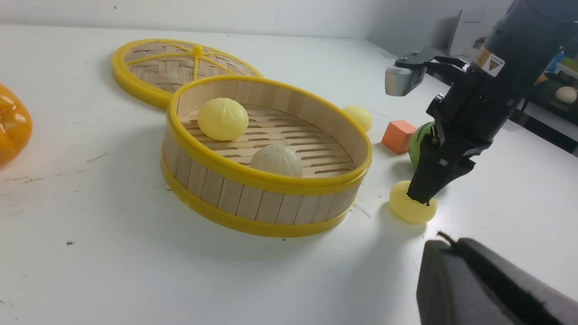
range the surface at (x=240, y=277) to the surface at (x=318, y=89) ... 46.5 centimeters
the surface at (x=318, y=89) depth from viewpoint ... 73.0 centimeters
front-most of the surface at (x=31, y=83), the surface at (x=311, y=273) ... The surface at (x=311, y=273)
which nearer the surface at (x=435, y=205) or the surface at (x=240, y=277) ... The surface at (x=240, y=277)
